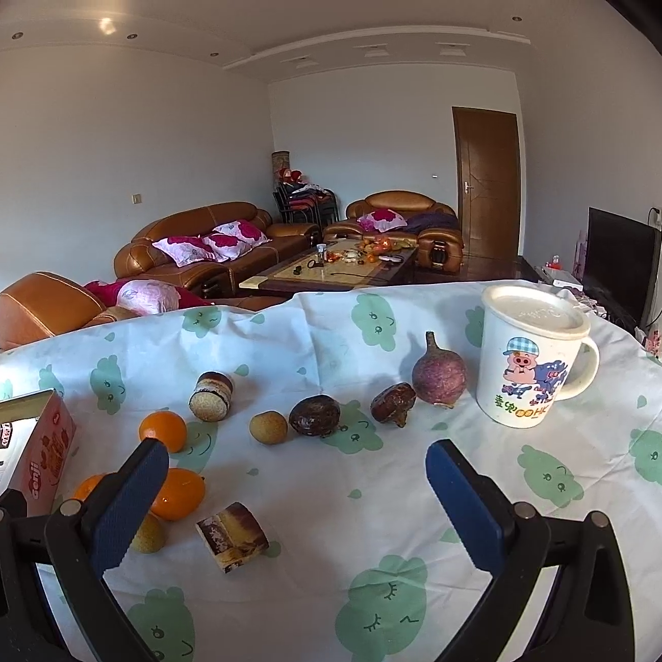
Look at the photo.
the dark brown fruit seen at <316, 415> width (real)	4 centimetres
lens-to-dark brown fruit seen at <316, 415> distance	23 centimetres
camera-to-orange seen at <180, 495> distance	17 centimetres
